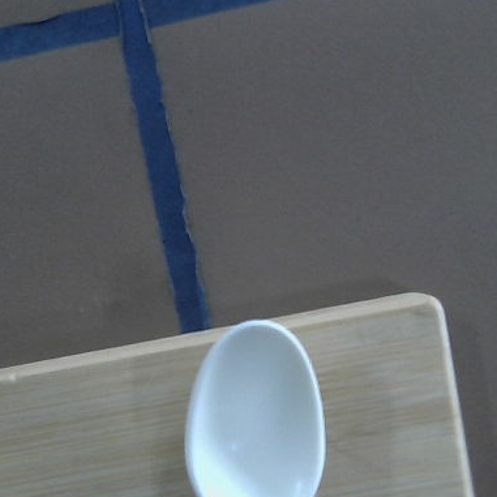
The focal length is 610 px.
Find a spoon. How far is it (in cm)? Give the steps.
Position in the image: (255, 420)
Edge pixels: (187, 460), (324, 460)
Apparent size = 324 − 187 = 137 px
Actual size ≈ 3.4 cm
Distance from the camera = focal length × actual size ÷ apparent size = 610 × 3.4 ÷ 137 = 15.1 cm
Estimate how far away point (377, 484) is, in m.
0.165
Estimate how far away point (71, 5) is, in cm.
18.0
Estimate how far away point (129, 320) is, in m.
0.182
